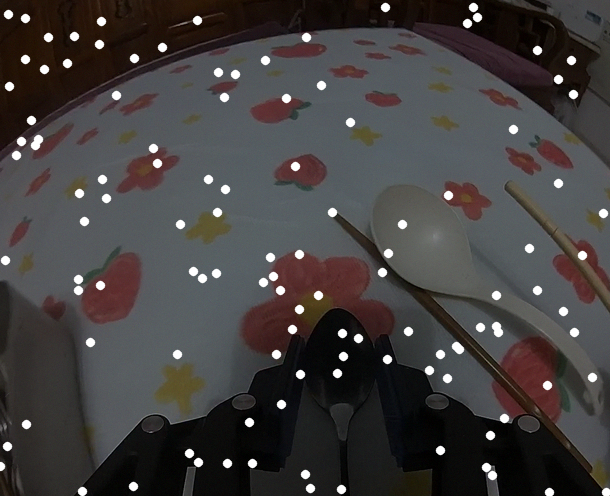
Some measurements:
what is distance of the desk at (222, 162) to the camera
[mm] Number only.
215
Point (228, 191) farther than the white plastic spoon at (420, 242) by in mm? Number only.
56
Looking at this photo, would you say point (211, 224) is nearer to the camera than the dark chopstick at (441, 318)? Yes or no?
No
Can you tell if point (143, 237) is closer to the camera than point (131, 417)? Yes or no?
No
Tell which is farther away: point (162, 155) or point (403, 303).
point (162, 155)
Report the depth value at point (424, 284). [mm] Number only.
131
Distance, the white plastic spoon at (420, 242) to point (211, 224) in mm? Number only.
119
